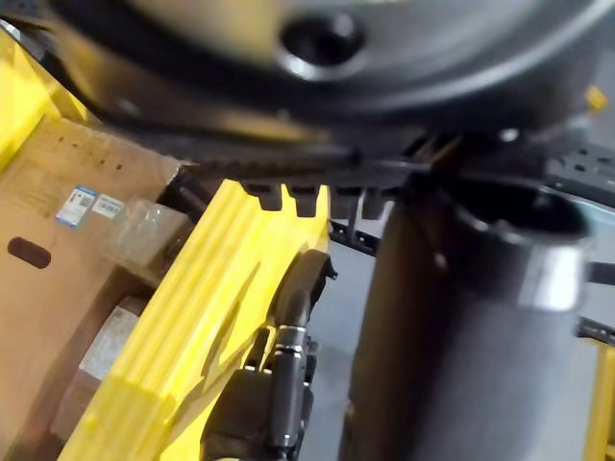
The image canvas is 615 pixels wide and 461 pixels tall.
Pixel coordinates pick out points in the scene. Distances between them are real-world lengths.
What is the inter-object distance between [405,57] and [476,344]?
47 mm

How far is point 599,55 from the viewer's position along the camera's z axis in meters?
0.040

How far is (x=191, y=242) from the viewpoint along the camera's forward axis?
0.236m

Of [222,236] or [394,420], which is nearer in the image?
[394,420]

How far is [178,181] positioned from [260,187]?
0.383m

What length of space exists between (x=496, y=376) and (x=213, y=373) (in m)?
0.242

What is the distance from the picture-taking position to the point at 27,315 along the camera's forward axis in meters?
0.407

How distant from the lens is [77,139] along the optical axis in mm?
463

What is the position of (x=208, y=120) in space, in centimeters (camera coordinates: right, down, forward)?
(-1.9, -2.2, 4.9)

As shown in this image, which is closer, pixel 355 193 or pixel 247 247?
pixel 355 193

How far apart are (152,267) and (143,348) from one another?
5.58 inches

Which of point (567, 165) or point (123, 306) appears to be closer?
point (567, 165)

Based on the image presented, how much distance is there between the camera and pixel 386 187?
65 mm

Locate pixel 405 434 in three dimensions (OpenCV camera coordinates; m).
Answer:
(0.018, 0.040, 0.061)

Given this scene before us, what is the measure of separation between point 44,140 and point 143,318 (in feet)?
1.542

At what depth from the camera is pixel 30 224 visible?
0.439 m

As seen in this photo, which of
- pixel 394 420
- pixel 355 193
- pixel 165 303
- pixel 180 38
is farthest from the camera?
pixel 165 303

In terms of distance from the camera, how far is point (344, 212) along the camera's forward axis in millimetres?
101

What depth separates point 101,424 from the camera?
0.203 m

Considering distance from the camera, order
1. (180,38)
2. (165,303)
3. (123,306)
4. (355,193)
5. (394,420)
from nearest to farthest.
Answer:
1. (180,38)
2. (394,420)
3. (355,193)
4. (165,303)
5. (123,306)

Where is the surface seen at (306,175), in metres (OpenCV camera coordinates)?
(-0.003, -0.016, 0.065)

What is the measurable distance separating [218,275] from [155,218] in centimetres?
19.9

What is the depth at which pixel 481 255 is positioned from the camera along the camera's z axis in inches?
1.79
